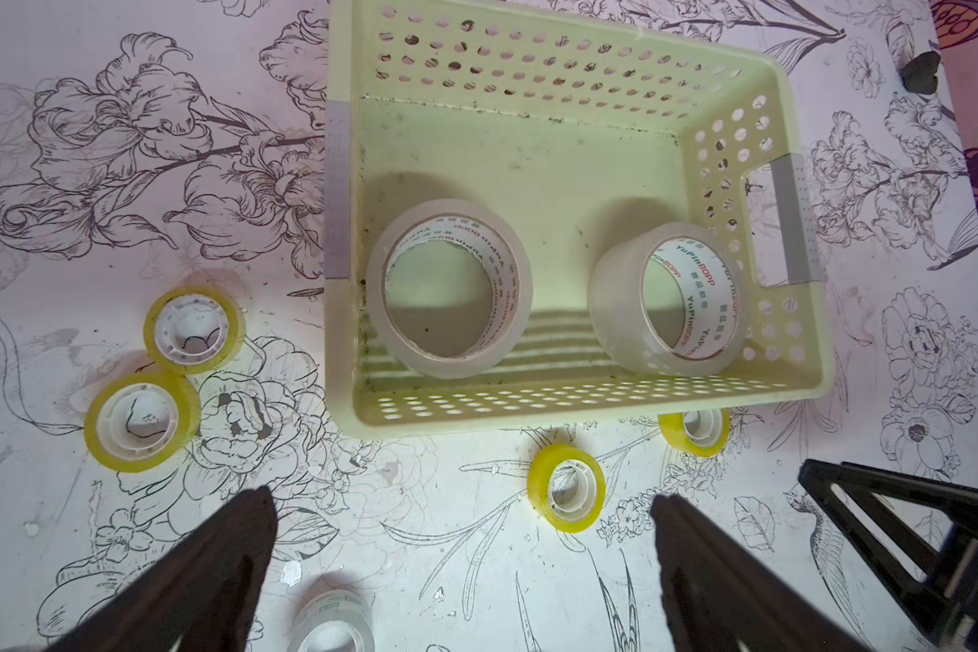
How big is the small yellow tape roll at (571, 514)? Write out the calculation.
True span ≈ 5.5 cm
Opposite edges: (536, 455), (598, 517)
Span in the image = √((598 - 536)² + (517 - 455)²) = 88 px
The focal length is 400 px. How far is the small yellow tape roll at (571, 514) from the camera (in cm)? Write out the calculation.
Distance = focal length × true span / span in the image = 400 × 5.5 / 88 = 25.0 cm
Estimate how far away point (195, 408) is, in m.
0.221
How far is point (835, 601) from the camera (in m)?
0.320
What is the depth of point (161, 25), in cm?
25.3
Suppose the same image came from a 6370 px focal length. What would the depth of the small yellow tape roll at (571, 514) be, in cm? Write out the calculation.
Distance = focal length × true span / span in the image = 6370 × 5.5 / 88 = 398.1 cm
